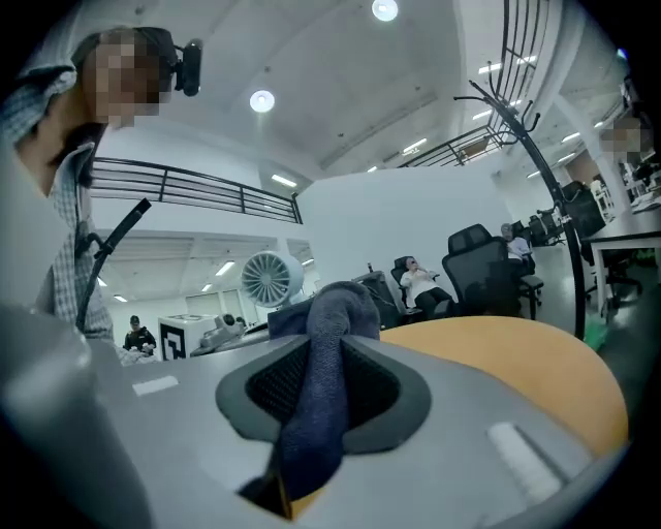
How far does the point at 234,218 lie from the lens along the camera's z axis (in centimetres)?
228.3

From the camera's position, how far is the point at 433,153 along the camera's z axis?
3041mm

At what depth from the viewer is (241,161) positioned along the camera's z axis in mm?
2972

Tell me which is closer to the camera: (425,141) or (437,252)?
(437,252)

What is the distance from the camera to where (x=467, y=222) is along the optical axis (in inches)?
71.98

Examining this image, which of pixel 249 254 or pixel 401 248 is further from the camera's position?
pixel 249 254

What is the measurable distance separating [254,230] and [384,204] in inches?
89.62

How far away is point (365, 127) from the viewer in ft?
12.876

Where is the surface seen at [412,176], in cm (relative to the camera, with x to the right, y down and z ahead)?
(136.4, -140.5, 222.1)

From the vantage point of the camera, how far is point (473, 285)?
87.4cm

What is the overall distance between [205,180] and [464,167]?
4.251 metres

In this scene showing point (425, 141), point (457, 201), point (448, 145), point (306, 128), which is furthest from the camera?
point (425, 141)

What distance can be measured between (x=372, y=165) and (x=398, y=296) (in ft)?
17.632

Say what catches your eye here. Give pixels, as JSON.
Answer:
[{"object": "cloth", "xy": [315, 392]}]

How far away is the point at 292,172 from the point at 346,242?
3215mm

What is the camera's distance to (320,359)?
94 millimetres

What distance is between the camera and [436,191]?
2047mm

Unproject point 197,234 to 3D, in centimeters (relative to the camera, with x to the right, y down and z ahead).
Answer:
(-188.2, -38.7, 182.1)
